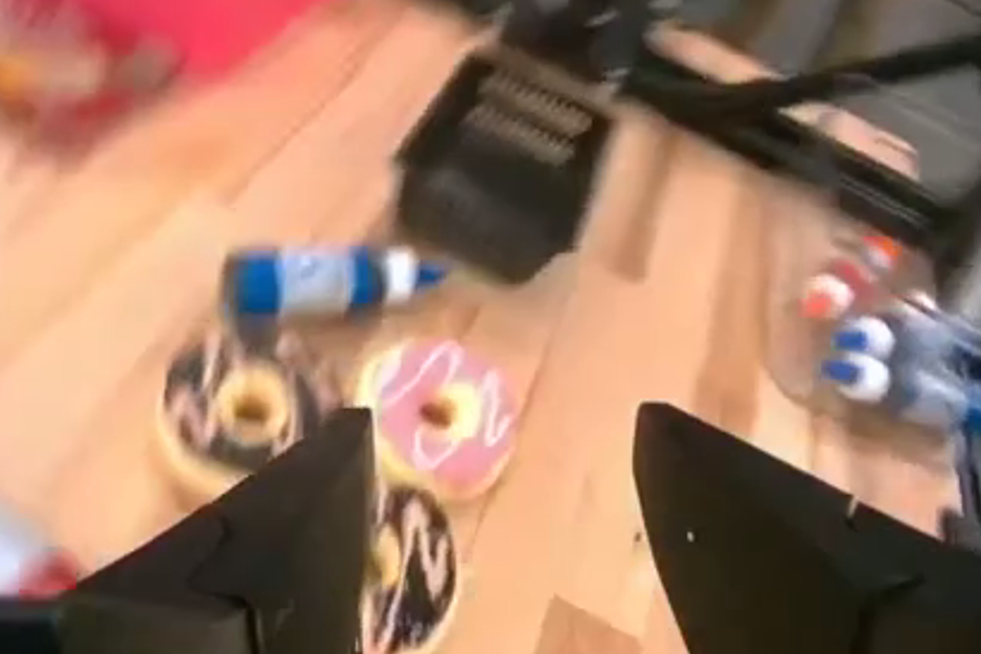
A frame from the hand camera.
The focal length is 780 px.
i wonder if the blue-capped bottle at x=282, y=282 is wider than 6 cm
Nope.

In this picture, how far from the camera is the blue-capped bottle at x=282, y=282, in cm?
Its depth is about 37.9 cm.

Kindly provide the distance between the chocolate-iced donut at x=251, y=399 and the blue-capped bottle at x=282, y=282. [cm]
roughly 6.6 cm

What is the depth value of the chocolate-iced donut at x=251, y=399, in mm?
Around 339 mm.

